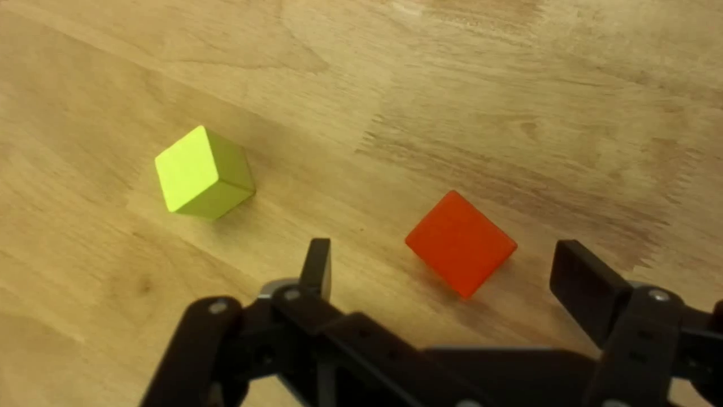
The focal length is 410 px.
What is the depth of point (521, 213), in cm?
18.3
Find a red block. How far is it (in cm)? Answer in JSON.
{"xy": [461, 245], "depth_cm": 15.6}
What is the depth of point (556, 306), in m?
0.175
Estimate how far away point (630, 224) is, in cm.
17.3
